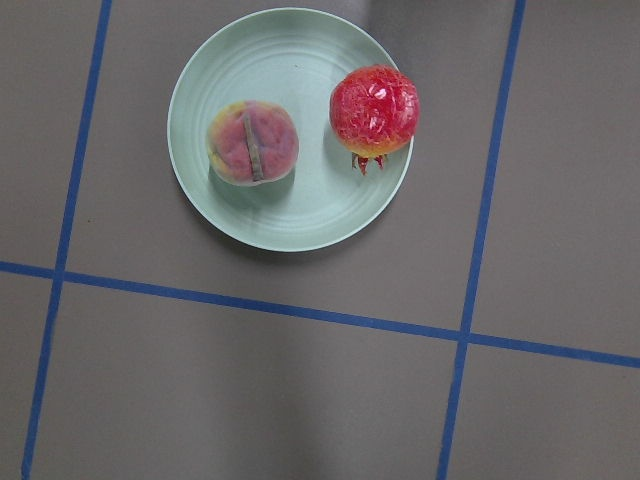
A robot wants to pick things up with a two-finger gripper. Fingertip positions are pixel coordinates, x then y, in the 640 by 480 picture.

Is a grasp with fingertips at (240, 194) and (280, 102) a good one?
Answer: Yes

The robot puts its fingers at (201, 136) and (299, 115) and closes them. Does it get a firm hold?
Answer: Yes

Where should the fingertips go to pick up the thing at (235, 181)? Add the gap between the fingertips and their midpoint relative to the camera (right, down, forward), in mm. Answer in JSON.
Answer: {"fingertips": [[212, 174], [296, 118]], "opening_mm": 90, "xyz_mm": [-59, -82, 414]}

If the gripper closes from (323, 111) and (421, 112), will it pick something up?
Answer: Yes

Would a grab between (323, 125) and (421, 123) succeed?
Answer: Yes

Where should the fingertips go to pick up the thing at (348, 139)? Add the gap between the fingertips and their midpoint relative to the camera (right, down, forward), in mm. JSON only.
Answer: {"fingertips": [[326, 95], [418, 134]], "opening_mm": 90, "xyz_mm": [47, -111, 416]}

